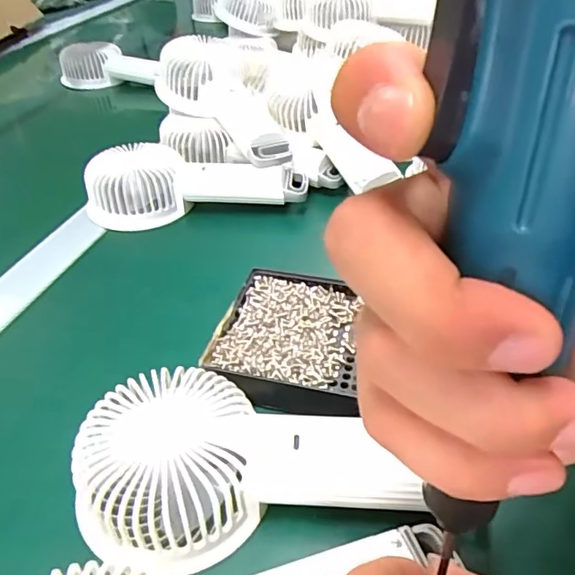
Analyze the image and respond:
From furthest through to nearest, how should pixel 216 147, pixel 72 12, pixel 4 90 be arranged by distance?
pixel 72 12, pixel 4 90, pixel 216 147

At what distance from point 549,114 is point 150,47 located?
132.8 cm

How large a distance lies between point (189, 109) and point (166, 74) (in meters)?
0.038

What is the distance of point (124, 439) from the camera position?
8.67 inches

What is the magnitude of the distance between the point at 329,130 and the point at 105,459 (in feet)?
1.065

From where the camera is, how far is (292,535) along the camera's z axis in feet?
0.764

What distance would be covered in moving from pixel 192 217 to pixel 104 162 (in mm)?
80

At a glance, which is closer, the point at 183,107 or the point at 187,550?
the point at 187,550

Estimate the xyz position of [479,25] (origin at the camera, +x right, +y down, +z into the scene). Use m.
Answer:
(0.032, -0.043, 0.086)

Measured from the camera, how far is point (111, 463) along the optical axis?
0.217 m

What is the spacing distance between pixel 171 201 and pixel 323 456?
265 mm

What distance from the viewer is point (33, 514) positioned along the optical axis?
0.250 meters

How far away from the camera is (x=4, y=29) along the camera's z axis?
0.808 m

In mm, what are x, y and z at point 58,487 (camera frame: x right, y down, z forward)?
(-113, 98, 258)

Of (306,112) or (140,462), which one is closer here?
(140,462)

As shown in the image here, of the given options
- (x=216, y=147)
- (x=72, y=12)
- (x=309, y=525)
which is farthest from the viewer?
(x=72, y=12)

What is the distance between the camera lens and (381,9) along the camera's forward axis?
1082 mm

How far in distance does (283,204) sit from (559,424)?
1.110 ft

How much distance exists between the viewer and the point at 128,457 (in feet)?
0.714

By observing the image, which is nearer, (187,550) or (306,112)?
(187,550)

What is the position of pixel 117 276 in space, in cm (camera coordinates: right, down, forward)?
(-12.3, -0.8, 38.0)

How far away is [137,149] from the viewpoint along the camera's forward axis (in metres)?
0.433

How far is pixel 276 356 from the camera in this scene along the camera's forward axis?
0.929ft
